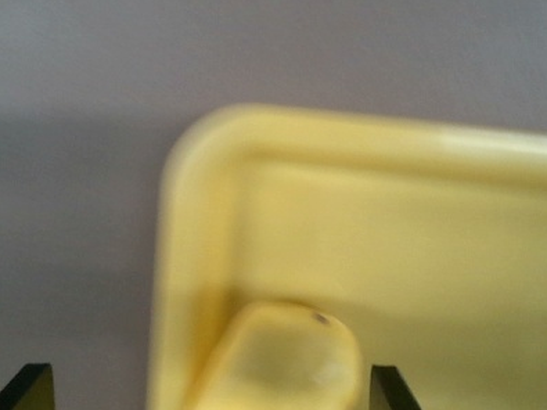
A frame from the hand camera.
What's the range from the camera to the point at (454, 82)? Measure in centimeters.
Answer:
22.9
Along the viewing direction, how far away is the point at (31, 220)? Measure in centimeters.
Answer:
26.0
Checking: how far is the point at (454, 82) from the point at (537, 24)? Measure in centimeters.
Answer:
3.9
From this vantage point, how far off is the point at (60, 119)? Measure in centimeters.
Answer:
24.9
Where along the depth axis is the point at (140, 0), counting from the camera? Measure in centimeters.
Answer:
23.5
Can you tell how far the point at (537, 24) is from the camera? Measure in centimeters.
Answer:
22.3
